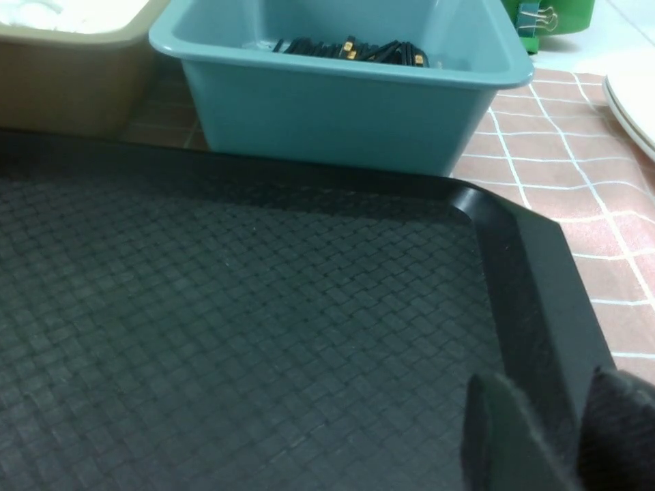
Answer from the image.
For my depth test, please say which of the point at (440, 303) and the point at (605, 110) is the farther object.
1: the point at (605, 110)
2: the point at (440, 303)
1
I need to know: is the point at (247, 97) nearer the camera than the point at (507, 172) is?
1: No
2: Yes
2
What distance separates the point at (473, 354) from the camera?
1: 482mm
2: 754mm
3: 198mm
4: 309mm
4
What depth does the camera see the point at (42, 256) at?
1: 342mm
2: 91mm
3: 177mm
1
What is the depth value of the point at (59, 281)?
1: 695mm
2: 1481mm
3: 326mm
4: 3154mm
3
